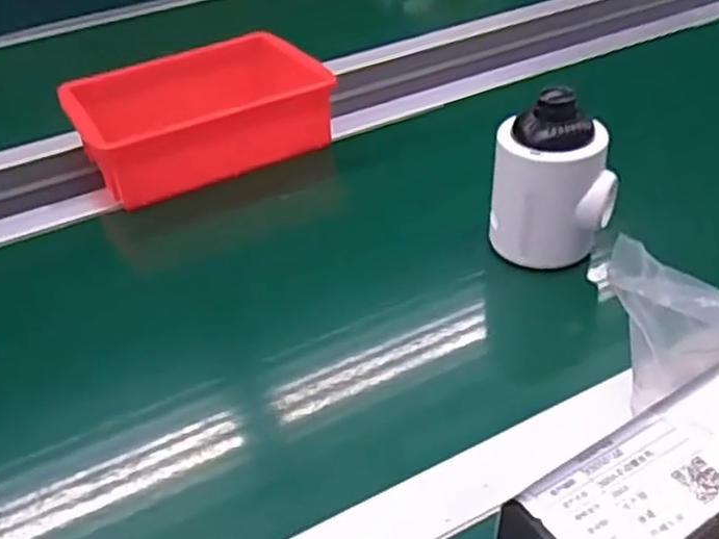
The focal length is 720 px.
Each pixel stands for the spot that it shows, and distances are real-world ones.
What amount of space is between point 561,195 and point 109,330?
833 mm

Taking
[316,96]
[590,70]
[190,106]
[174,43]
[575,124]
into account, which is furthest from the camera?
[590,70]

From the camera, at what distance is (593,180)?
523 mm

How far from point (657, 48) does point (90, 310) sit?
1343 millimetres

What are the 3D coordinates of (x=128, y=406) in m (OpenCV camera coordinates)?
(-0.380, 0.225, 1.169)

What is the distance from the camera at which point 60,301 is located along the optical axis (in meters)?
1.057

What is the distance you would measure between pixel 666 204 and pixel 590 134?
4.566ft

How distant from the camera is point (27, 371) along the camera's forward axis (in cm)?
106.1

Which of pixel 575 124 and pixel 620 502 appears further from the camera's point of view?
pixel 575 124

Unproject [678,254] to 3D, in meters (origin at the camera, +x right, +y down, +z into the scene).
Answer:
(0.781, -0.037, 1.822)

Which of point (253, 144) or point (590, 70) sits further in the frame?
point (590, 70)

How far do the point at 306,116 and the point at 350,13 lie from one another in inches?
35.03

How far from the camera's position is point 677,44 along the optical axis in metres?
1.653

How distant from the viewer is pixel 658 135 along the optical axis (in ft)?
5.707

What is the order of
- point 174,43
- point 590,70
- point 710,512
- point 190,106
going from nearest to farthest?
point 710,512
point 190,106
point 174,43
point 590,70

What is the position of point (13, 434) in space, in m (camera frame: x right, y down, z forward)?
(-0.513, 0.244, 1.045)

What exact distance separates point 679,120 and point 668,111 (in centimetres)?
3.2

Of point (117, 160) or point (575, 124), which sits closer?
point (575, 124)

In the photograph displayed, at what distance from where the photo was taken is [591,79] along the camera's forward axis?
5.621 ft

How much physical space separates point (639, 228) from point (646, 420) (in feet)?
5.443

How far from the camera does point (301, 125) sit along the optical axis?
0.723 meters

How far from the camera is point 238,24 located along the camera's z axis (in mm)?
1504

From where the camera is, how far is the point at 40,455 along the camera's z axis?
1.095 metres
